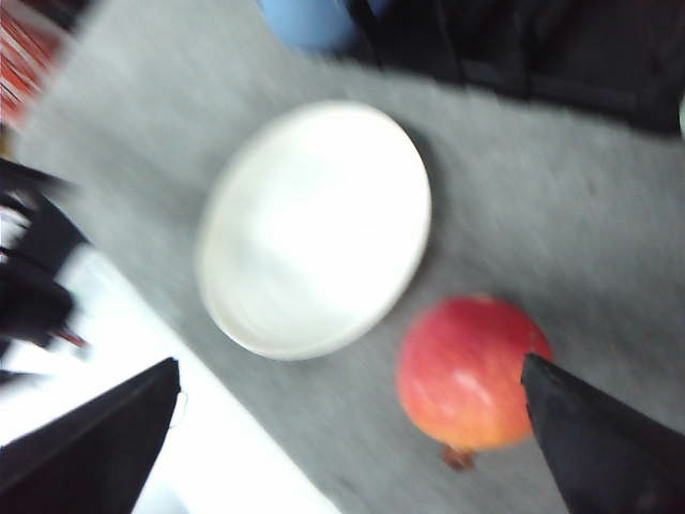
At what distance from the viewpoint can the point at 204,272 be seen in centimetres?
39.7

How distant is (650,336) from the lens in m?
0.255

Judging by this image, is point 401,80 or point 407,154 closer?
point 407,154

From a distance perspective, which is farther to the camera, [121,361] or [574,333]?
[121,361]

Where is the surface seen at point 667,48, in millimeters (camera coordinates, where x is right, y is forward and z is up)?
(188, 288, 123)

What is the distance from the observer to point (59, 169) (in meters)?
0.607

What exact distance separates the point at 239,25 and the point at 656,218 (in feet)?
1.461

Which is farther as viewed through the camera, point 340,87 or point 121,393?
point 340,87

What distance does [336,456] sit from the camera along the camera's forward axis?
12.63 inches

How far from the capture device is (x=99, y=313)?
1.597ft

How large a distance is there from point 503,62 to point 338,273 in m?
0.190

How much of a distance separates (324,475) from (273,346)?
9.2 cm

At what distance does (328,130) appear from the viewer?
393 millimetres

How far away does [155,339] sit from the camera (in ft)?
1.434

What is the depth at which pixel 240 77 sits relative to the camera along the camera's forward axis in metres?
0.490

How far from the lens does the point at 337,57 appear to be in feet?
1.410

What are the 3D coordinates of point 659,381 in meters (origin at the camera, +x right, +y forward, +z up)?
(0.157, 0.247, -0.064)

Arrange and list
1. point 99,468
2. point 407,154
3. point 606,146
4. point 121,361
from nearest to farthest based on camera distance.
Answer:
point 99,468 < point 606,146 < point 407,154 < point 121,361

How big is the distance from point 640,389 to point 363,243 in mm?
192

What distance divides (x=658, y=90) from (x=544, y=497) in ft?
0.754

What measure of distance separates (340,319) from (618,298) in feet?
0.557

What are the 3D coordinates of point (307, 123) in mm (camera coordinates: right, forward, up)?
(-36, 400, 109)

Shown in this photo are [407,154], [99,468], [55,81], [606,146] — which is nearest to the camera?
[99,468]
